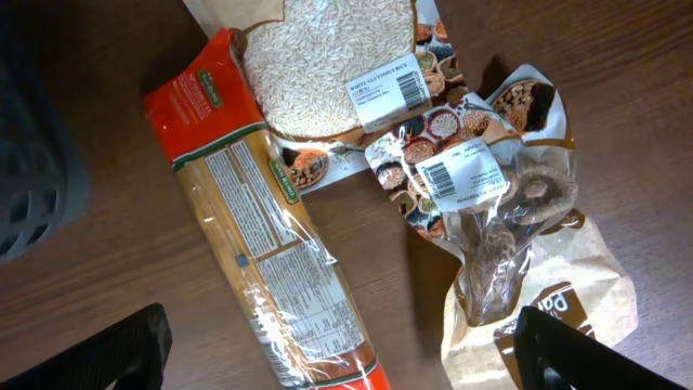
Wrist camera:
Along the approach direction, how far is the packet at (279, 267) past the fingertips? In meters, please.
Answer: 0.122 m along the approach axis.
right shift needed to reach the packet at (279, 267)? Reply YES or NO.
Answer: NO
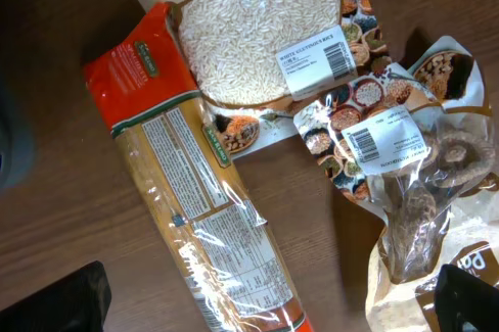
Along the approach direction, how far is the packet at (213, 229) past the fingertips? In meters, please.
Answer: 0.122 m along the approach axis.
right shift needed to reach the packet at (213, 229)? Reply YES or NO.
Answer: NO
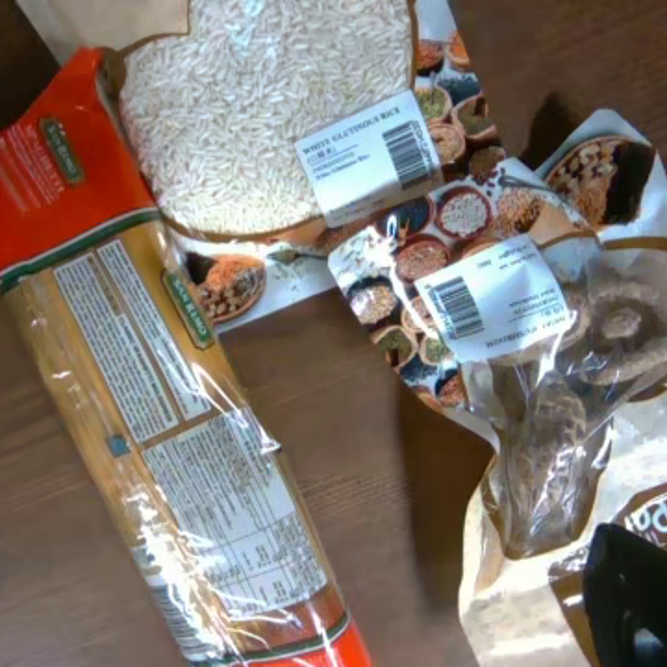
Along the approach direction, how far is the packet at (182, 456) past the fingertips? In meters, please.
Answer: 0.122 m along the approach axis.
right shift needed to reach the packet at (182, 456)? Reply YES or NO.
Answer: NO
